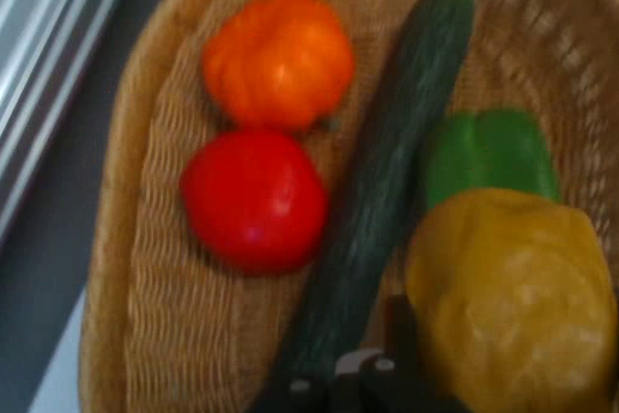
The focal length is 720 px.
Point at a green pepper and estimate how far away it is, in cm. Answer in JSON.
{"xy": [491, 149], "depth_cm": 32.9}
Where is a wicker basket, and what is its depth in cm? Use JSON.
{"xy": [180, 330], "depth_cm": 37.2}
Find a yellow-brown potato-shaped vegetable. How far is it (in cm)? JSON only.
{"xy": [510, 289], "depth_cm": 15.8}
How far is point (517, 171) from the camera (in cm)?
32.2
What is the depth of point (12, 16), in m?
0.429
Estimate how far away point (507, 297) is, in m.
0.157
